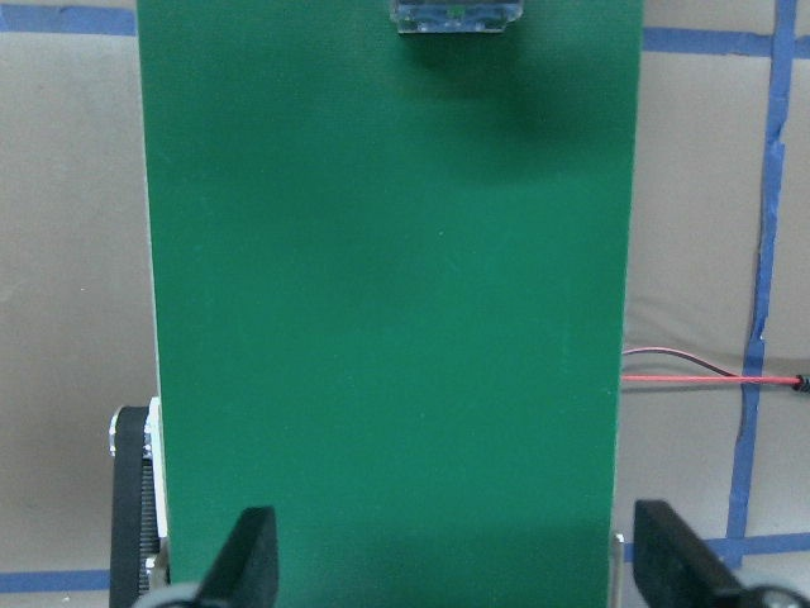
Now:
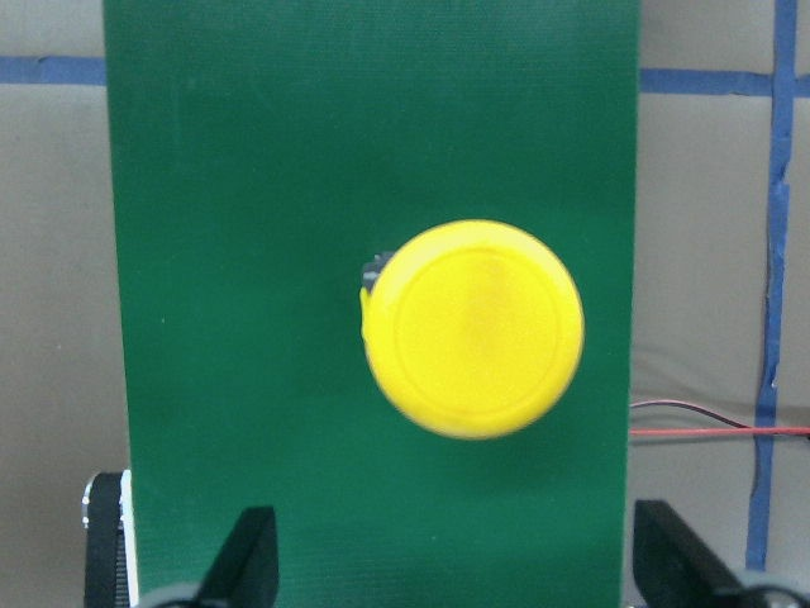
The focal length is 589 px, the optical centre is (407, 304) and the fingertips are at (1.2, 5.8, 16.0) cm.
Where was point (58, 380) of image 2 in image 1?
[81, 322]
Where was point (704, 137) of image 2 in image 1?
[704, 95]
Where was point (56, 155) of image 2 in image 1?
[77, 103]
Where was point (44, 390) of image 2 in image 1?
[68, 331]
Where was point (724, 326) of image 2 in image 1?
[716, 279]
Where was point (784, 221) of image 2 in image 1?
[778, 180]
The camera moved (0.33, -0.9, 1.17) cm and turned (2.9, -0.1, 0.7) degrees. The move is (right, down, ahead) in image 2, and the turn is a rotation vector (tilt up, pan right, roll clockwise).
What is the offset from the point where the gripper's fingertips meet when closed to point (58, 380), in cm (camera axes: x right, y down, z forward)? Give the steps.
In image 1: (81, 322)
Lens distortion: small
With the camera's turn undone = (81, 322) rotated by (-2.9, 0.1, -0.7) degrees = (82, 356)
Shift in x = 82 - 58 = 24 px
Pixels from centre = 82 - 407 = -325 px
Depth = (focal length * move right - pixels from centre * move ahead) / shift = (589 * 0.33 - (-325) * 1.17) / 24 = (194.37 - (-380.25)) / 24 = 574.62 / 24 = 23.9 cm
Right of the camera = (x - centre x) * depth / focal length = (58 - 407) * 23.9 / 589 = -14.2 cm
Down from the camera = (y - centre y) * depth / focal length = (380 - 304) * 23.9 / 589 = 3.1 cm
From the fingertips = (right, down, depth) - fingertips = (-14.2, 3.1, 23.9) - (1.2, 5.8, 16.0) = (-15.4, -2.7, 7.9) cm
If I closed now, would that point be between the fingertips? no
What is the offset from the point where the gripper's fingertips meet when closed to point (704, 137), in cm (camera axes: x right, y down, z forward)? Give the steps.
In image 1: (704, 95)
Lens distortion: small
With the camera's turn undone = (704, 95) rotated by (-2.9, 0.1, -0.7) degrees = (698, 124)
Shift in y = 124 - 137 = -13 px
Pixels from centre = 124 - 304 = -180 px
Depth = (focal length * move down - pixels from centre * move ahead) / shift = (589 * (-0.9) - (-180) * 1.17) / (-13) = (-530.1 - (-210.6)) / (-13) = -319.5 / (-13) = 24.6 cm
Right of the camera = (x - centre x) * depth / focal length = (704 - 407) * 24.6 / 589 = 12.4 cm
Down from the camera = (y - centre y) * depth / focal length = (137 - 304) * 24.6 / 589 = -7.0 cm
From the fingertips = (right, down, depth) - fingertips = (12.4, -7.0, 24.6) - (1.2, 5.8, 16.0) = (11.2, -12.8, 8.6) cm
If I closed now, would that point be between the fingertips? no
